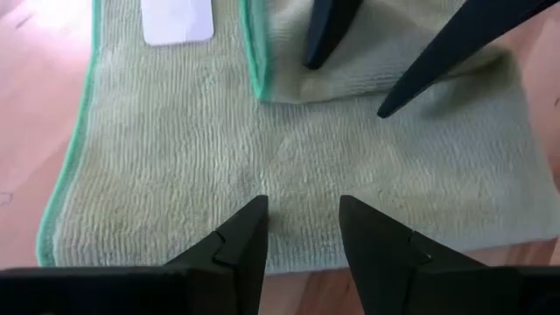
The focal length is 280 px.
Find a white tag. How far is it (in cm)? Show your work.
Pixel: (178, 22)
Opposite edges: (143, 22), (213, 22)
Size in pixels = 213 − 143 = 70 px
True size ≈ 3.8 cm
Distance from the camera = focal length × true size ÷ size in pixels = 280 × 3.8 ÷ 70 = 15.2 cm
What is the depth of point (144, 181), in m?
0.129
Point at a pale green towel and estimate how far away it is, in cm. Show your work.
Pixel: (184, 148)
Opposite edges: (74, 136), (531, 136)
Size in pixels = 531 − 74 = 457 px
True size ≈ 22.3 cm
Distance from the camera = focal length × true size ÷ size in pixels = 280 × 22.3 ÷ 457 = 13.7 cm
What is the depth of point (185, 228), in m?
0.123
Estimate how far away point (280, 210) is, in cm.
12.5
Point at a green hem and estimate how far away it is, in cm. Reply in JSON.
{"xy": [47, 228], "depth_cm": 12.0}
